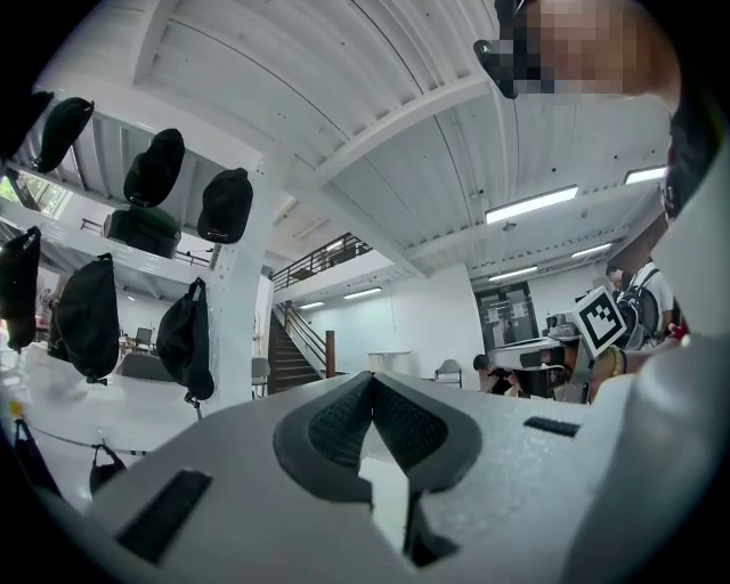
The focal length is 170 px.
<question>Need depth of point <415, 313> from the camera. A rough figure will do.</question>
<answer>The camera's distance to point <415, 313> comes out to 3.8m.</answer>
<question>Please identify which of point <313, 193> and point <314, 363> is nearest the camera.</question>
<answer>Comparing how far point <313, 193> and point <314, 363> are from the camera, the nearer is point <313, 193>.</answer>
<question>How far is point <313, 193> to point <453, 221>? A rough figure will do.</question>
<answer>Taking depth into account, point <313, 193> and point <453, 221> are 2.0m apart.</answer>
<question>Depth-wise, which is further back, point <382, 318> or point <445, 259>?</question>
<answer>Comparing point <445, 259> and point <382, 318>, the more distant object is point <382, 318>.</answer>
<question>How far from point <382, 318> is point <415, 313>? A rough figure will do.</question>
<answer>distance from point <415, 313> to point <382, 318> is roughly 0.8m</answer>
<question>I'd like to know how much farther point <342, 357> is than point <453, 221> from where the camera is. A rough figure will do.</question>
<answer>Measured from the camera, point <342, 357> sits behind point <453, 221> by 2.0m.</answer>
